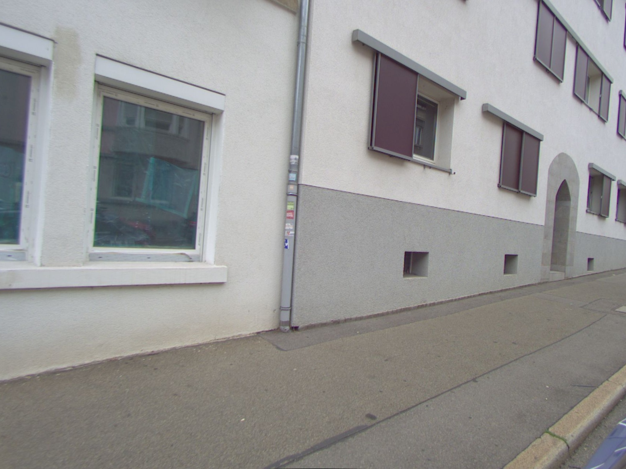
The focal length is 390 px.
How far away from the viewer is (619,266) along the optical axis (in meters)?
13.7

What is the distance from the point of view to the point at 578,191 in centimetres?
1053

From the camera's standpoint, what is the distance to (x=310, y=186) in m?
4.58

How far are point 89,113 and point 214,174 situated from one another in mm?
1264

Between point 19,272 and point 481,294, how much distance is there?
23.0ft

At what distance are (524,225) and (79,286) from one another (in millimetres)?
8478

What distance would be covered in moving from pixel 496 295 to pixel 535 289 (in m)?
1.47

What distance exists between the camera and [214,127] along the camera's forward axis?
13.6 ft

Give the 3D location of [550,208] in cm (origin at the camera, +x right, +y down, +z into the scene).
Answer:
(578, -62, 937)

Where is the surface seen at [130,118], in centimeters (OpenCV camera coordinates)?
(-171, -105, 366)

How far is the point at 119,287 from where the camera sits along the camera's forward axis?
350cm

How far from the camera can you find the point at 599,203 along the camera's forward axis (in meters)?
12.5

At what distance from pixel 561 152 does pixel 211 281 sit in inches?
373

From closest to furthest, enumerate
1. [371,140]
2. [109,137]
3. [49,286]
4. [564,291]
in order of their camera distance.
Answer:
[49,286], [109,137], [371,140], [564,291]

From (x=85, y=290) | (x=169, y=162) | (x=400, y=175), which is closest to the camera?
(x=85, y=290)

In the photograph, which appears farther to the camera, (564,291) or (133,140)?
(564,291)

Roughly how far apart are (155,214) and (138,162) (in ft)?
1.67

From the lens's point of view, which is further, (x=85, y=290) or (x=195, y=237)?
(x=195, y=237)

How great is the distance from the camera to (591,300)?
7.53m

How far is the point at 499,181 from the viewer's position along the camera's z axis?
7.61 m

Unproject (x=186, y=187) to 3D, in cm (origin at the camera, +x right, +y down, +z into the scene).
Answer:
(-132, -47, 406)

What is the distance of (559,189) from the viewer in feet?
31.4

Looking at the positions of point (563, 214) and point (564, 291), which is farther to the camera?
point (563, 214)
